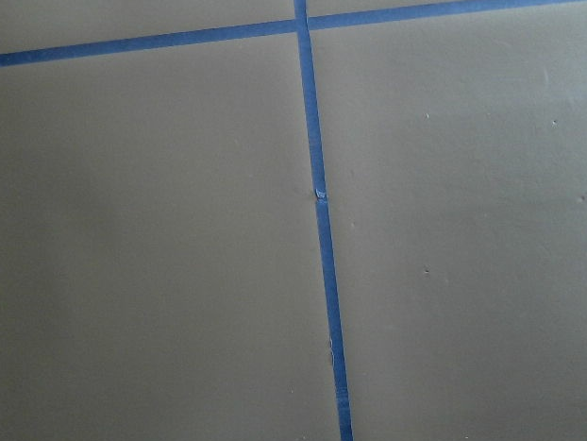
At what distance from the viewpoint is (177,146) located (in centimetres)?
34.9

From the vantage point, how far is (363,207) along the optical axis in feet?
1.15

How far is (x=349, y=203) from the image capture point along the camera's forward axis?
0.35 m

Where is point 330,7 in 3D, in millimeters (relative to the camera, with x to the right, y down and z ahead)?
(29, -167, 344)

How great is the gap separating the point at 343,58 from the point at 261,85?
6.7 centimetres

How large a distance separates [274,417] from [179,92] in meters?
0.27

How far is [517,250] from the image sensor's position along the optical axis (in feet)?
1.15

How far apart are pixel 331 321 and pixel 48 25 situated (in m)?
0.33

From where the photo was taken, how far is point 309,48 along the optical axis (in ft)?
1.13

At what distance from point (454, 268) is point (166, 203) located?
236 mm

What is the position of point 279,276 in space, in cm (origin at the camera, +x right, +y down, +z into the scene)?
(-1.1, 4.5, 35.3)

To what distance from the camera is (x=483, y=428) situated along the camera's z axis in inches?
14.05

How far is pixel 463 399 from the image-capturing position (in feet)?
1.17

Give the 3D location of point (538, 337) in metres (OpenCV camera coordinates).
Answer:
(0.198, 0.095, 0.353)

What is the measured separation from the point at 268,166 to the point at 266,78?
6.9 cm

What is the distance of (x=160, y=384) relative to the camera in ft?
1.17

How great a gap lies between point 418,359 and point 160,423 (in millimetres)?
217

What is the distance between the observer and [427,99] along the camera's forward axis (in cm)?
34.6
